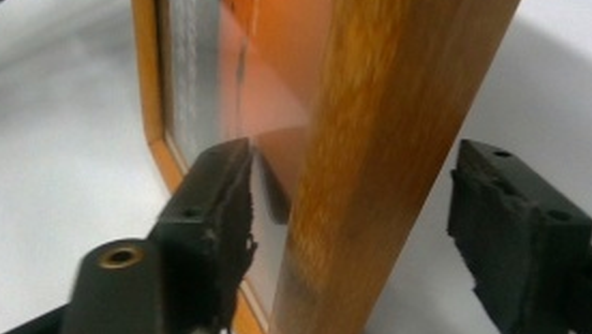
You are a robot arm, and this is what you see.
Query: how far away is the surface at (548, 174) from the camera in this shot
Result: Roughly 15.2cm.
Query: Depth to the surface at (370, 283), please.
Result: Somewhere near 9.1cm.
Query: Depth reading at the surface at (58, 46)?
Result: Around 28.2cm.
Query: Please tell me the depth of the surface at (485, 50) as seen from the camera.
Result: Approximately 6.2cm.
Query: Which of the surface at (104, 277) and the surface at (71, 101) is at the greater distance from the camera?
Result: the surface at (71, 101)
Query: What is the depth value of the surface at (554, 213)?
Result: I'd say 6.8cm.
